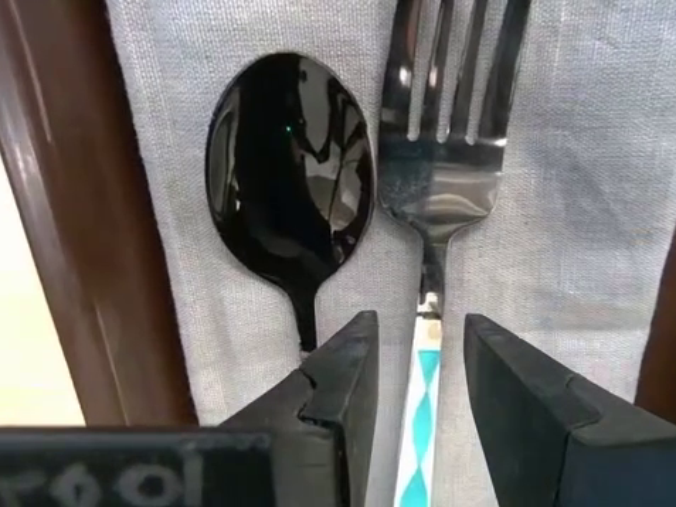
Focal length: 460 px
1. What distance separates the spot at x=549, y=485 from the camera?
0.061m
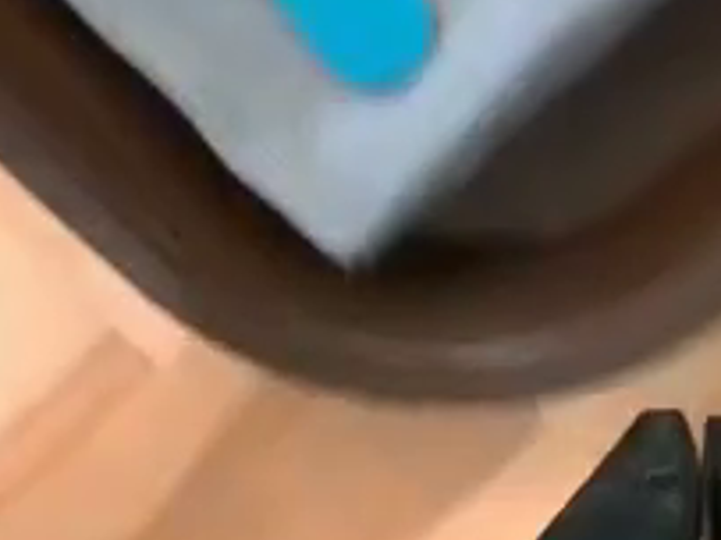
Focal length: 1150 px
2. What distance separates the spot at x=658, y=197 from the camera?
0.182m
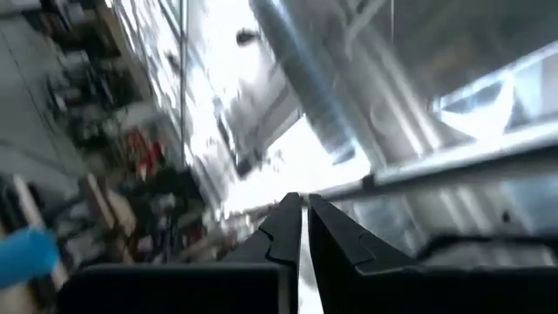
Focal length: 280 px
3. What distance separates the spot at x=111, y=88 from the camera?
3.457m
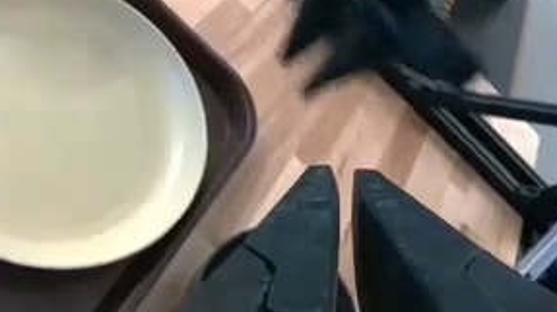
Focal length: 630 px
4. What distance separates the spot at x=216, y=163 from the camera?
0.584m
